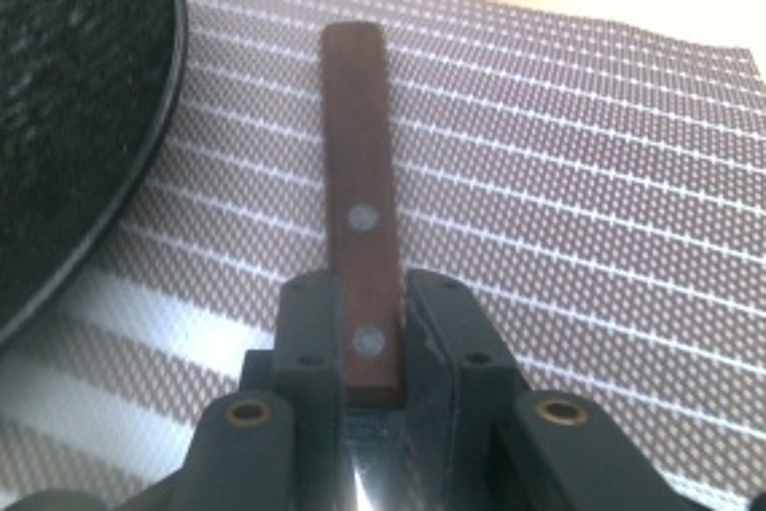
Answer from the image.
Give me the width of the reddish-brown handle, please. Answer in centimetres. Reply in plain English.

That'd be about 1.1 cm.

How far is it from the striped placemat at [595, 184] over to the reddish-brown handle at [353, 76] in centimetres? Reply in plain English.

5.9 cm or so.

